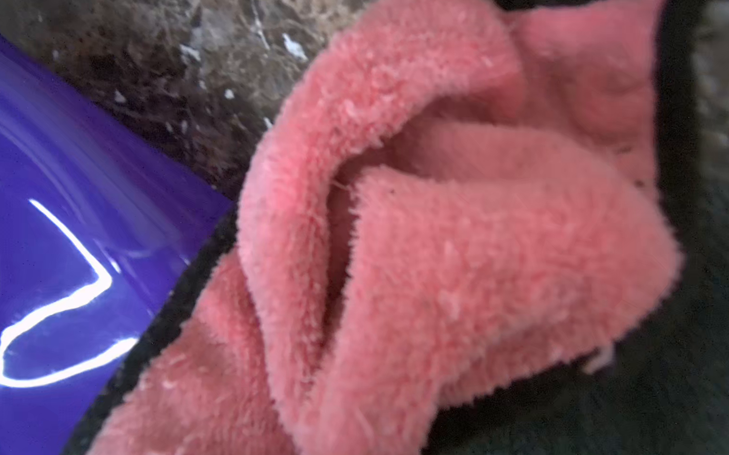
* **sensor-to-spot at [311, 130] distance (cm):** 6.8
* **point-to-point distance the spot at [41, 37]–the spot at [198, 363] (cm):** 15.4
* **the spot at [255, 396] range from camera (cm):** 7.4
